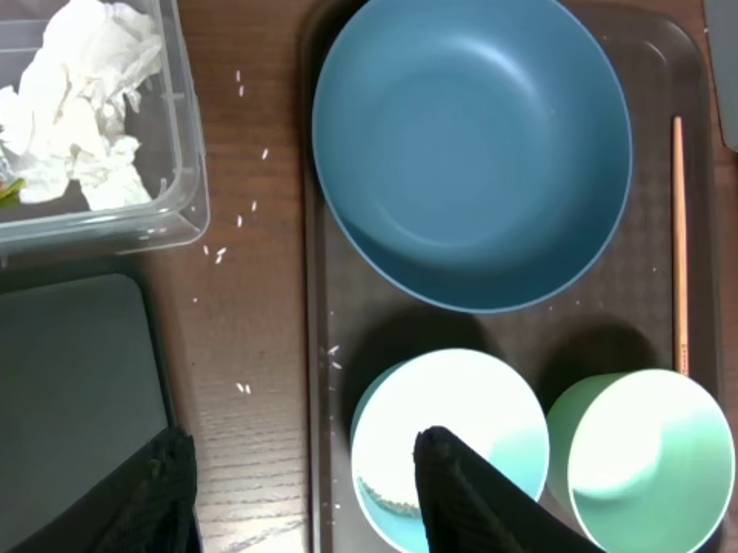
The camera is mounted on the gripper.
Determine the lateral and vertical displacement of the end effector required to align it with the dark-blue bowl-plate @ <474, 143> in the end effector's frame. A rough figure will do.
Right 116 mm / up 6 mm
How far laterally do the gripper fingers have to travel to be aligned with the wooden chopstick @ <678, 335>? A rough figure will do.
Right 273 mm
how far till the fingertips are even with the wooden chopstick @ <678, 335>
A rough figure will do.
233 mm
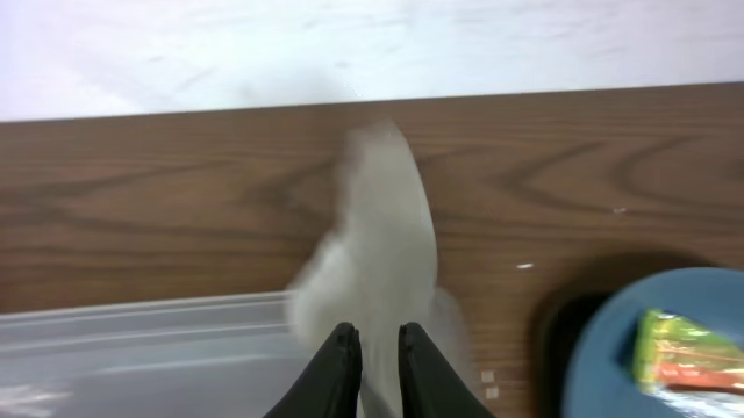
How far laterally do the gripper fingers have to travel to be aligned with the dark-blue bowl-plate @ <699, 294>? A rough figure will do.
Right 191 mm
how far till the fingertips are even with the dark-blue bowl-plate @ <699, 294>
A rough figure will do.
105 mm
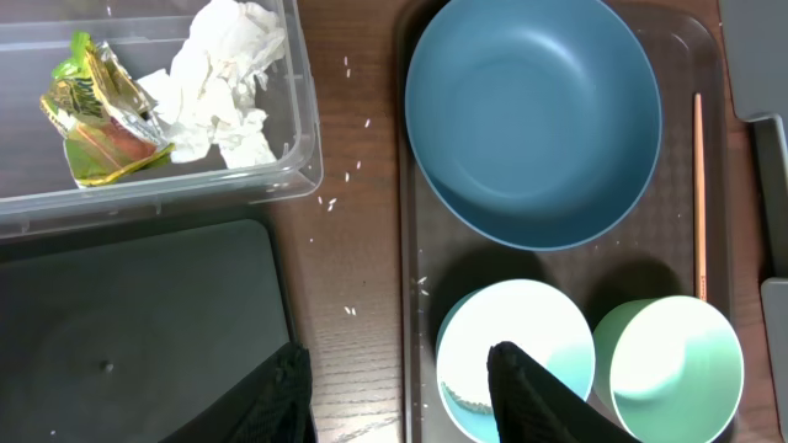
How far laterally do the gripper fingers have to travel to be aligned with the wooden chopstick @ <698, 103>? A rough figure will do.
Right 278 mm
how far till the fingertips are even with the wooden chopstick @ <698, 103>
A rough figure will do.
305 mm
